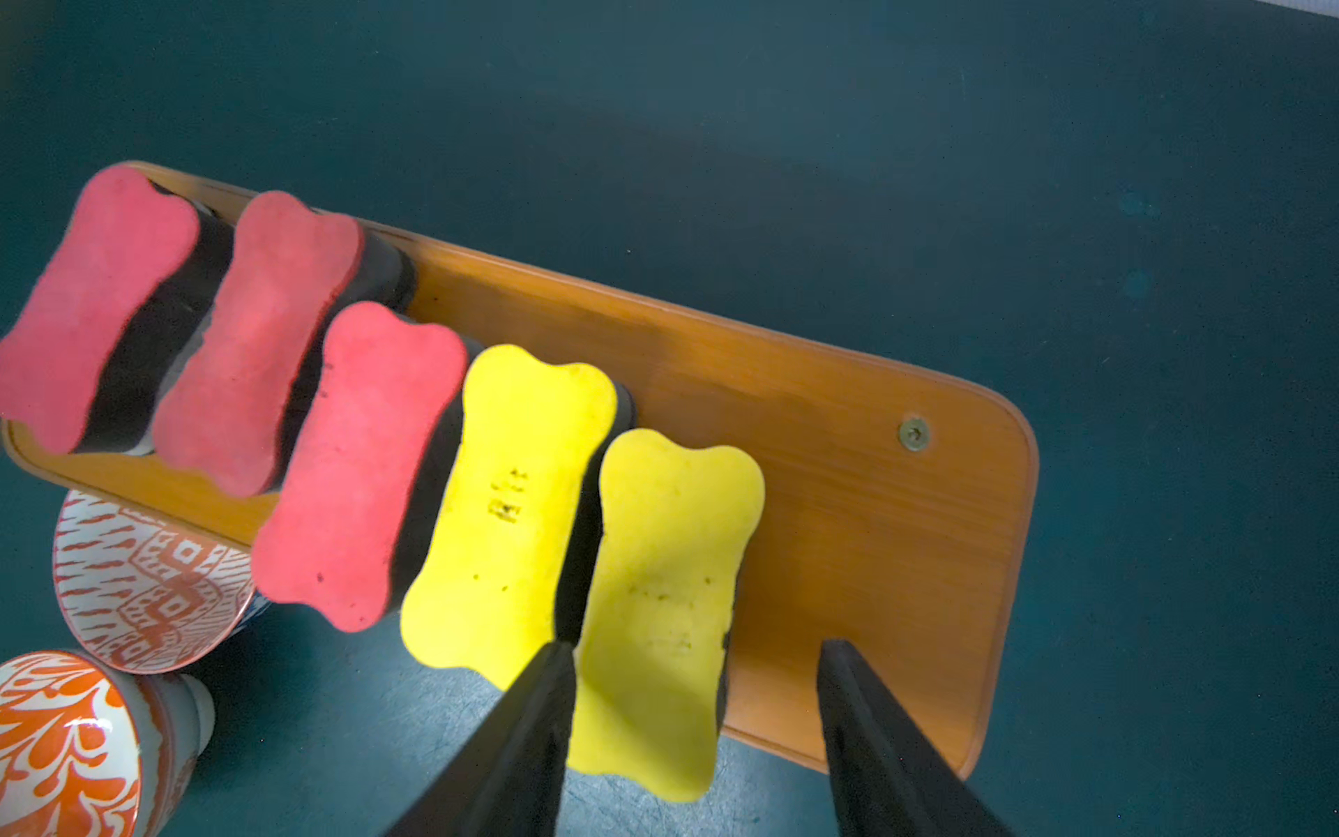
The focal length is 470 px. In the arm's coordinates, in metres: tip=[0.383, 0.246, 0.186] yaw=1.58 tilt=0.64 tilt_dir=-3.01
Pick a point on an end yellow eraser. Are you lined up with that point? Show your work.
End yellow eraser: pixel (667, 566)
Where the gripper would land, going straight down: (702, 675)
Error right in the image ~ -0.008 m
Error up in the image ~ 0.020 m
Image right, in the arm's axes = (cos(yaw), sin(yaw)) = (cos(1.58), sin(1.58)) = (-0.009, 1.000)
Image up, in the arm's axes = (-sin(yaw), cos(yaw)) = (-1.000, -0.009)
Move = error right * image right + error up * image up = -0.008 * (-0.009, 1.000) + 0.020 * (-1.000, -0.009) = (-0.020, -0.008) m
New position = tip + move = (0.383, 0.246) + (-0.020, -0.008) = (0.363, 0.238) m
Distance to move = sqrt((-0.020)**2 + (-0.008)**2) = 0.022 m
Lined up (within 0.02 m)? 0.022 >= 0.02, so no
